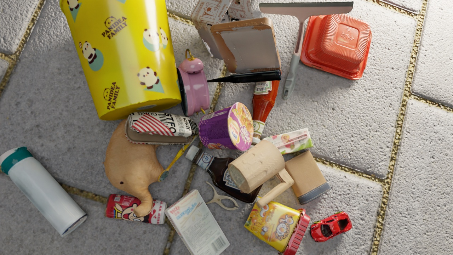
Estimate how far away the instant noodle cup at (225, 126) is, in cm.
76.2
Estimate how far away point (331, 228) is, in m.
0.784
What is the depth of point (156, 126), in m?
0.690
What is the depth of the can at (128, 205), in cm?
74.1
